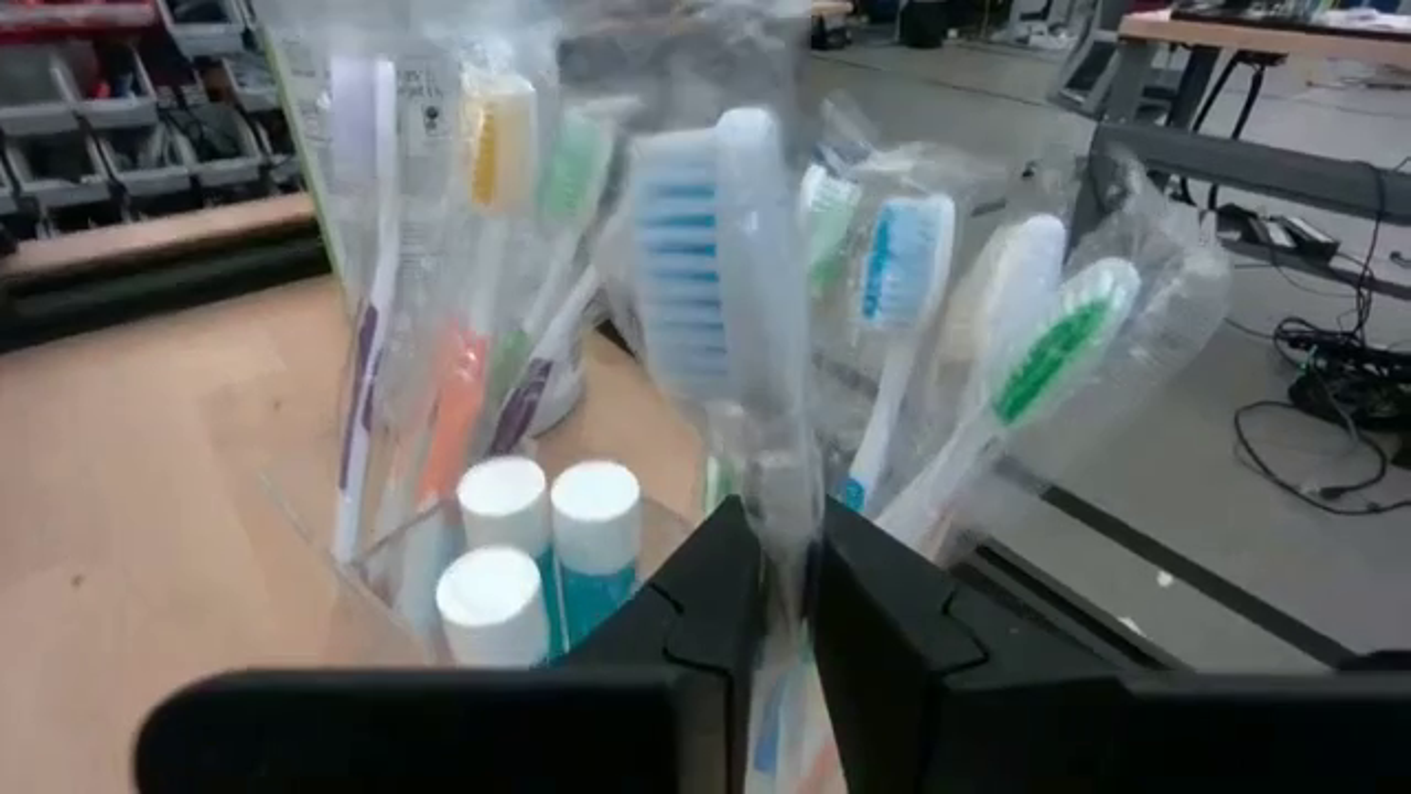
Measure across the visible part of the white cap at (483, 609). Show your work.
Actual size: about 2.2 cm
Opposite edges: (441, 617), (543, 600)
Apparent size = sqrt((543 - 441)^2 + (617 - 600)^2) = 103 px
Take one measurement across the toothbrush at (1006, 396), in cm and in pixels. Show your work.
Actual size: about 1.1 cm
Opposite edges: (989, 382), (1035, 419)
Apparent size = sqrt((1035 - 989)^2 + (419 - 382)^2) = 59 px
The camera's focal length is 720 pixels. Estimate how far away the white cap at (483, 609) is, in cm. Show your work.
Distance = focal length * actual size / apparent size = 720 * 2.2 / 103 = 15.4 cm
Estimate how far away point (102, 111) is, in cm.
158.0
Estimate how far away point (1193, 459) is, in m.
1.681
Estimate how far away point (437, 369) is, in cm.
20.2
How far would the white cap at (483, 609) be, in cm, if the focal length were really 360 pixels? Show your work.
Distance = focal length * actual size / apparent size = 360 * 2.2 / 103 = 7.7 cm
